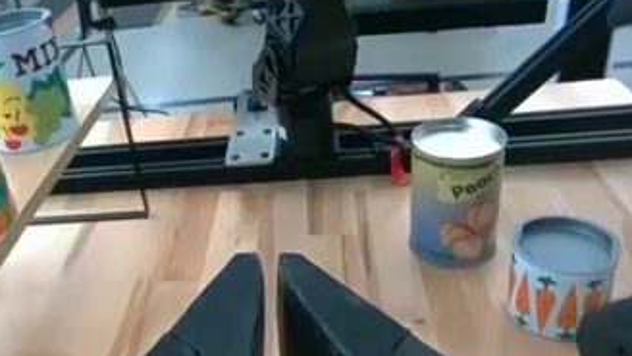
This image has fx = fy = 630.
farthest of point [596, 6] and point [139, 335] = Point [596, 6]
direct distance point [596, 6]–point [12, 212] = 0.499 m
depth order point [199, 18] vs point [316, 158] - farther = Point [199, 18]
